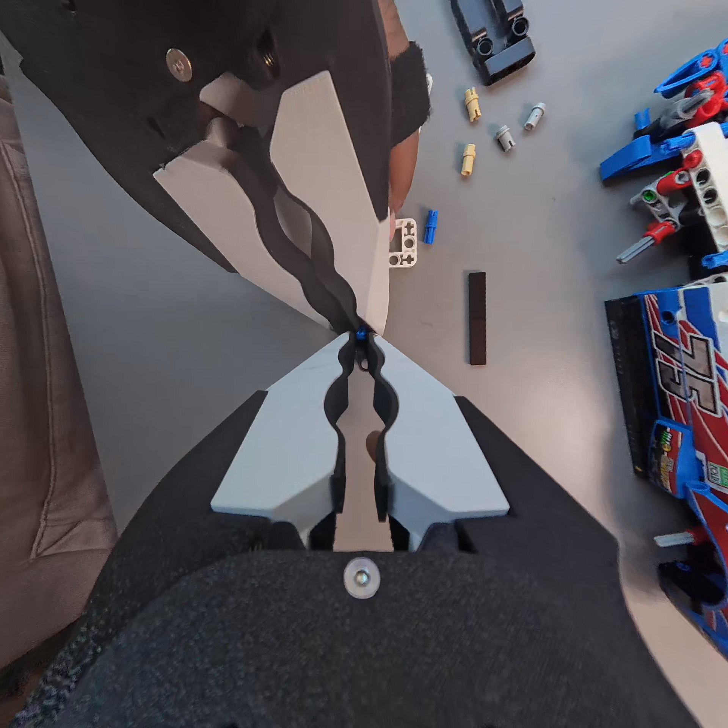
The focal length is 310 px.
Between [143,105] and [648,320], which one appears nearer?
[143,105]

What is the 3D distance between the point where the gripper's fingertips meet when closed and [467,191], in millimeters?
89

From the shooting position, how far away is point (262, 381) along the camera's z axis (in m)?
0.18

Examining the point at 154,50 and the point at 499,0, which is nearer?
the point at 154,50

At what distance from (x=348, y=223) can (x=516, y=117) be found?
0.11m

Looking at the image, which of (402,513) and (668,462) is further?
(668,462)

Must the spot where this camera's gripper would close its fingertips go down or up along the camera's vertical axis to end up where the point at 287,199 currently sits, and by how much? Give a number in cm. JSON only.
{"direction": "up", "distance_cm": 7.2}

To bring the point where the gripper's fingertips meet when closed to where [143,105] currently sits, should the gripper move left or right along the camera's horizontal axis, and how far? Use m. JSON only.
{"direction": "left", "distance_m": 0.059}

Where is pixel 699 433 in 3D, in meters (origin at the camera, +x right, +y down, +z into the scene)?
(0.148, 0.031, 0.135)

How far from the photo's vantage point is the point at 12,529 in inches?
7.07

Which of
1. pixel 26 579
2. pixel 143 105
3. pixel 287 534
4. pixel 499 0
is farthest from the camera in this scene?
pixel 26 579

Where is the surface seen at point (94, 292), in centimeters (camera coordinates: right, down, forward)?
(-15.5, -4.1, 17.6)

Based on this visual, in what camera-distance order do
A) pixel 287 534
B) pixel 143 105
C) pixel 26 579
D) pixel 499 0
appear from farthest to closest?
pixel 26 579
pixel 499 0
pixel 143 105
pixel 287 534

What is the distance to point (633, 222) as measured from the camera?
149 mm

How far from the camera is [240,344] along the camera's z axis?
0.17 metres

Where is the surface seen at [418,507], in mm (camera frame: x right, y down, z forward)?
(12, 32, 68)

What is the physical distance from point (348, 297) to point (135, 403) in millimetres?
146

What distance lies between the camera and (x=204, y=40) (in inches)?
2.76

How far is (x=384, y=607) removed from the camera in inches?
1.82

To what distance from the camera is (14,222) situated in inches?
6.73

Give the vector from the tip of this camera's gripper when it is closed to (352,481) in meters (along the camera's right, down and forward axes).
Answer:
(-0.007, 0.084, 0.028)

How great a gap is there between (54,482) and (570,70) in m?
0.36

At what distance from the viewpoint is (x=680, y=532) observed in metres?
0.17

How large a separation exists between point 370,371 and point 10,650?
268 millimetres

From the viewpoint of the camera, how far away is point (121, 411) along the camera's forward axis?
186 mm

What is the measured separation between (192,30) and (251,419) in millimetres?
93

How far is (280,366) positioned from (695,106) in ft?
0.69
